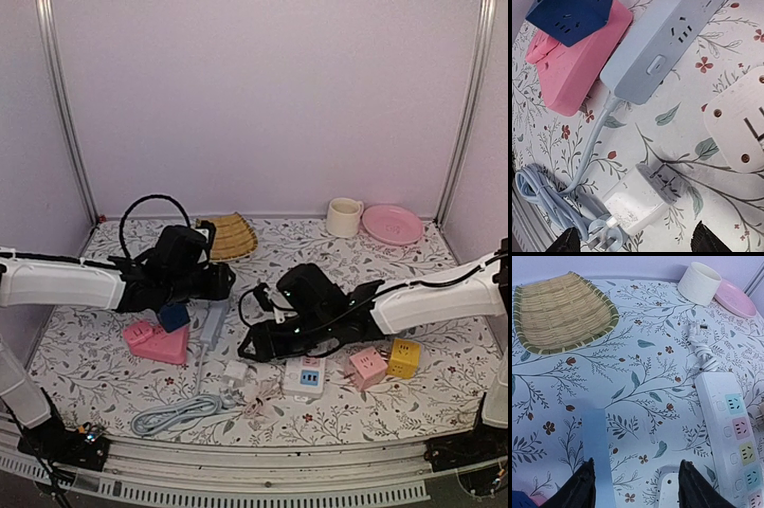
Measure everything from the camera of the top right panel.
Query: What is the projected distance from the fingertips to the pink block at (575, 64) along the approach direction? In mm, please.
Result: 129 mm
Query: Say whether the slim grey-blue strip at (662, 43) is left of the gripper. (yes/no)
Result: No
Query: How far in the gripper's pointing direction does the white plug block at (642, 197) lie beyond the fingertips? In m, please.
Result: 0.046 m
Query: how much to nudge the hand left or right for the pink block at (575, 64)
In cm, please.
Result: Left 5.5 cm
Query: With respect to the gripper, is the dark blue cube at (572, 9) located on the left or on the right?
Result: Left
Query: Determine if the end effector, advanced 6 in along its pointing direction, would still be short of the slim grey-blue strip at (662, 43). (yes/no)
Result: No
